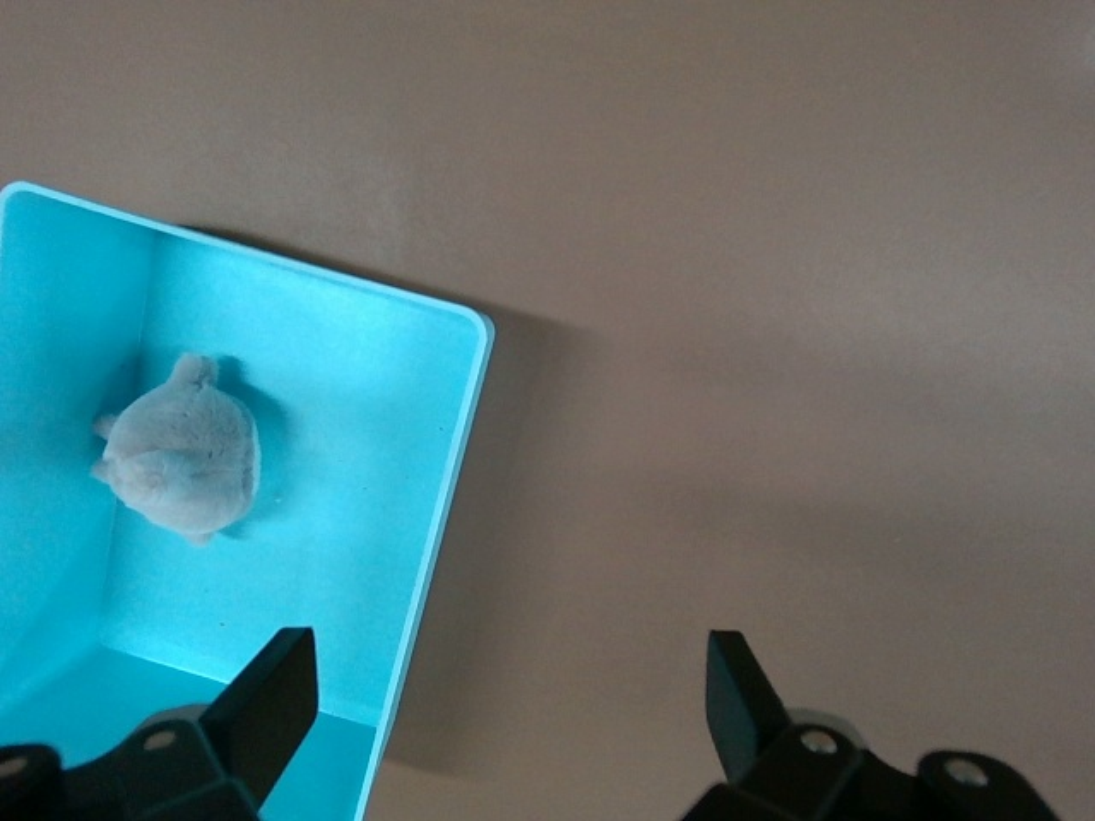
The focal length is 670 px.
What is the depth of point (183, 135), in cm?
39.6
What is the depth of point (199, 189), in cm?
40.2
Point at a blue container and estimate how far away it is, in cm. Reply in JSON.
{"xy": [127, 623], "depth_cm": 46.4}
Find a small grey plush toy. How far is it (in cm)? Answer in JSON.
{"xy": [180, 457], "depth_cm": 35.1}
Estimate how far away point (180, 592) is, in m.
0.46
